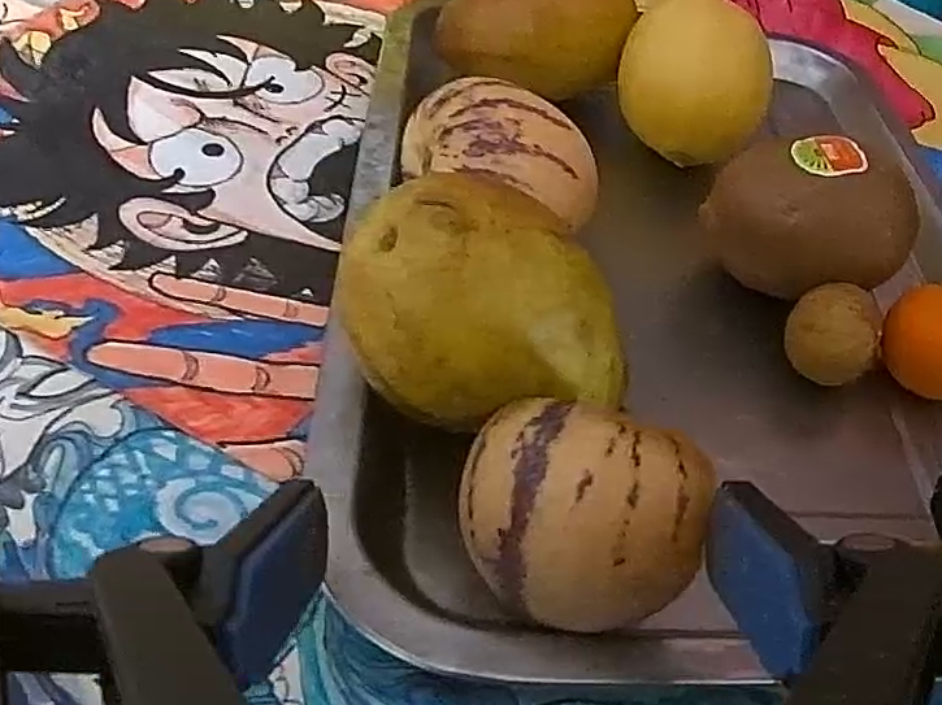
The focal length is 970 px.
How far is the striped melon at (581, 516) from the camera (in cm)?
17.1
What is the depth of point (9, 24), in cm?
31.9
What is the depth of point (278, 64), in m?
0.337
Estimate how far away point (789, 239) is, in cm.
25.8
